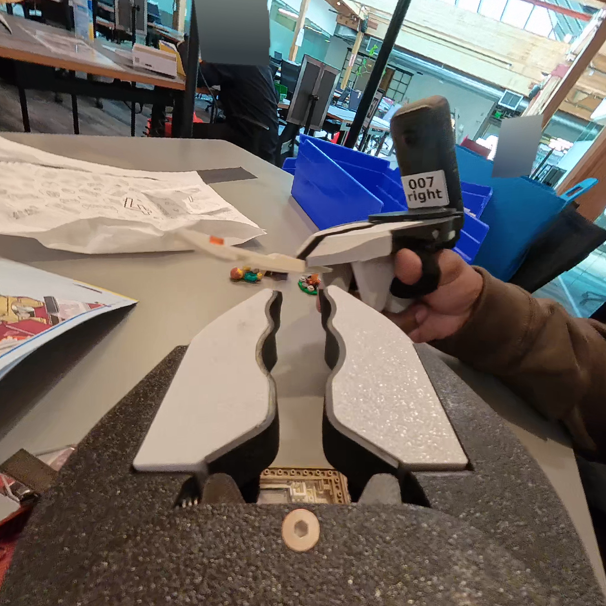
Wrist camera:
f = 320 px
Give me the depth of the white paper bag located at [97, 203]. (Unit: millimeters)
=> 342 mm
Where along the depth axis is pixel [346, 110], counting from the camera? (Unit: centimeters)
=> 500.2 cm
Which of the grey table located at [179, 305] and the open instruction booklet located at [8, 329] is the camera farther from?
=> the grey table
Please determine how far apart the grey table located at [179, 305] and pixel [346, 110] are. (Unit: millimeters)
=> 5629 mm
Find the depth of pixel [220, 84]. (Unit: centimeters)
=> 196.2 cm
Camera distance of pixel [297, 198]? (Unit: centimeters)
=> 59.3 cm
